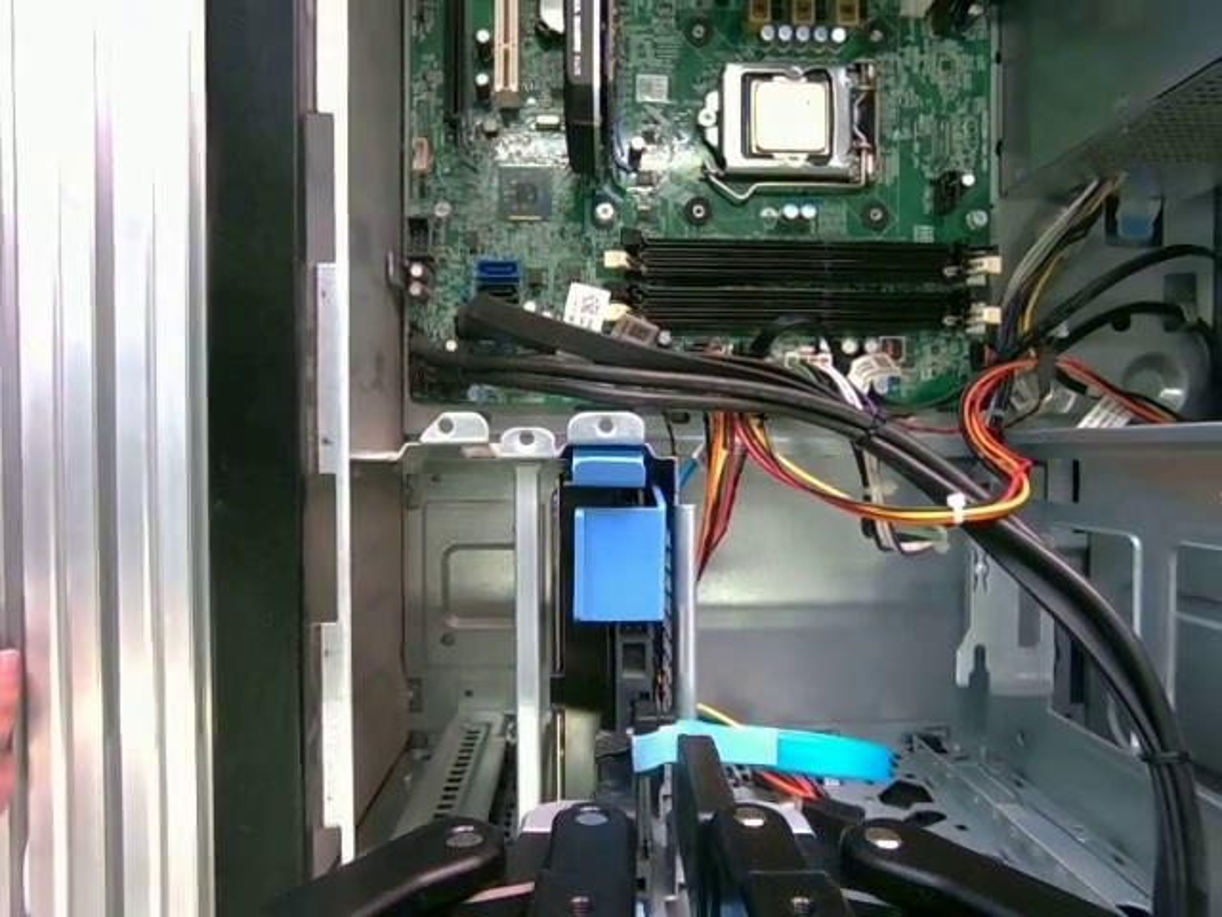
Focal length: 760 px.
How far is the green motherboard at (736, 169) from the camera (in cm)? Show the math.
Real size: about 24.6 cm
Endpoints: (405, 169), (990, 169)
Size in pixels = 990 - 405 = 585 px
Depth = focal length * real size / size in pixels = 760 * 24.6 / 585 = 32.0 cm
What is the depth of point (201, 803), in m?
0.33
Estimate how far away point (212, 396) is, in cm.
15.1
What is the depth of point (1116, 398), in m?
0.28
